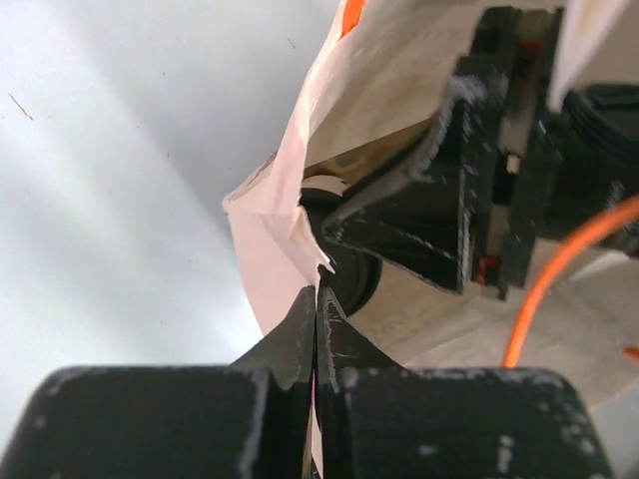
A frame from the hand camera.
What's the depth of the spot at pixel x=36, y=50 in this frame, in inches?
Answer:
12.7 inches.
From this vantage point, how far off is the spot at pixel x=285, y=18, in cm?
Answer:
34.8 centimetres.
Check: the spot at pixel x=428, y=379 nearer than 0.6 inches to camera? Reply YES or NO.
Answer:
NO.
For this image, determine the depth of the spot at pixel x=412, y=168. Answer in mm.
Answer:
142 millimetres.
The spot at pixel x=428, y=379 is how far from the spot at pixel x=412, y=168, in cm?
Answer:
11.9 centimetres.
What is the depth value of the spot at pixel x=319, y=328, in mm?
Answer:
99 millimetres.
